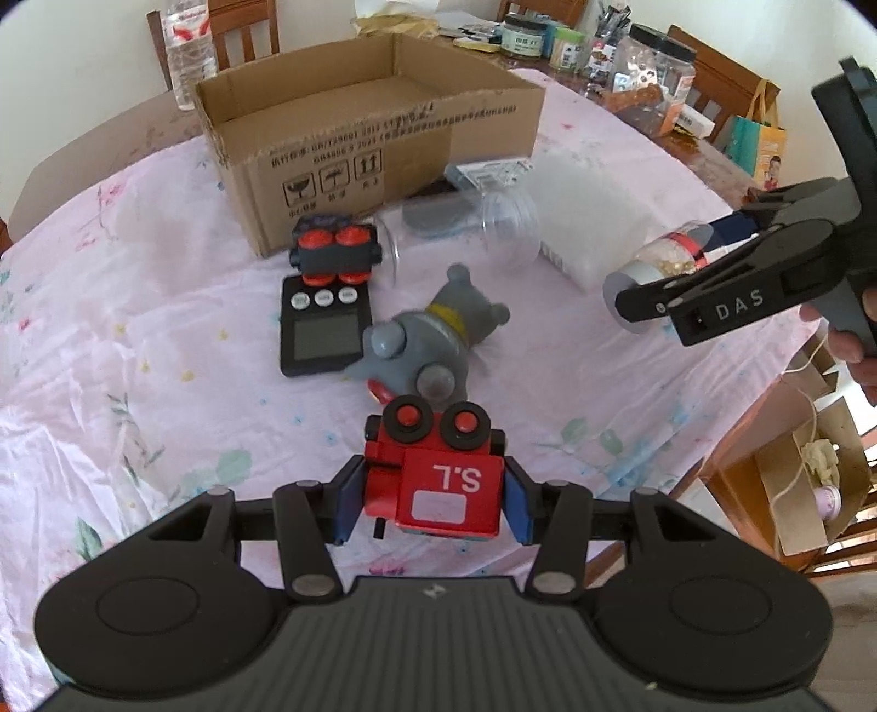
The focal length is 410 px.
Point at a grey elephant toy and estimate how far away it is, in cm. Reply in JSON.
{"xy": [415, 352], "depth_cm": 17.6}
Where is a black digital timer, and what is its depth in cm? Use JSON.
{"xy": [324, 322], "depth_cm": 21.7}
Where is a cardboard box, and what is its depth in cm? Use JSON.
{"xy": [339, 127], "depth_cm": 20.3}
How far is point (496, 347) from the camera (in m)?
0.224
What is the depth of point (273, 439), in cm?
18.9
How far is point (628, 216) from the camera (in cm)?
22.9
